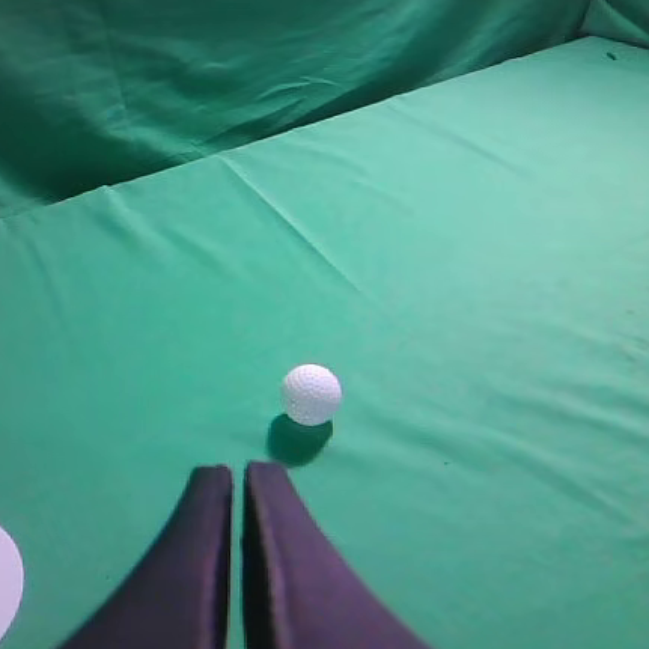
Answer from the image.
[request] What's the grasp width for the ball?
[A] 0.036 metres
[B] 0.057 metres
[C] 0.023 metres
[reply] A
